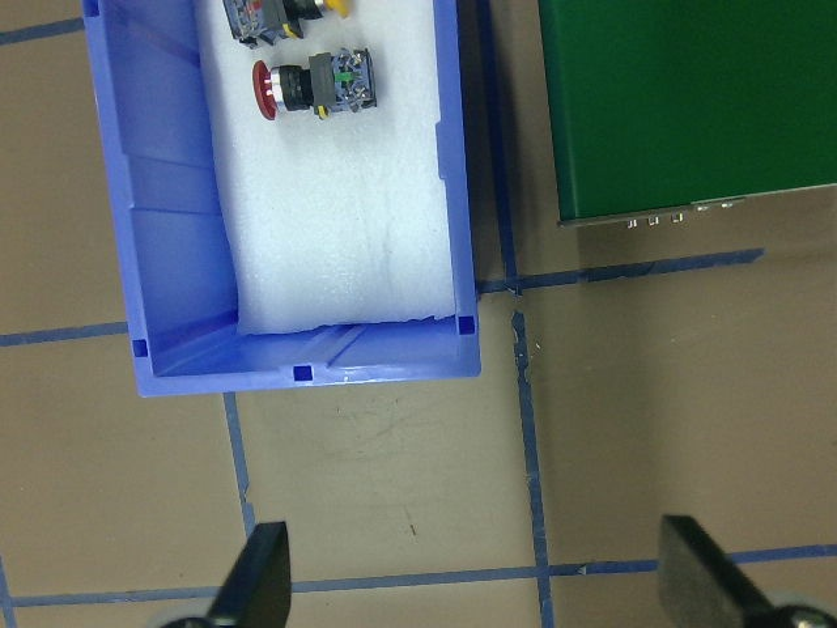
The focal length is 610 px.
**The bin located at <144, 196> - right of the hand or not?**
Nope.

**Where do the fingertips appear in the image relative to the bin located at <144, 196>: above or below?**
Below.

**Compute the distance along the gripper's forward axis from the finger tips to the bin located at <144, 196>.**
21.0 centimetres.

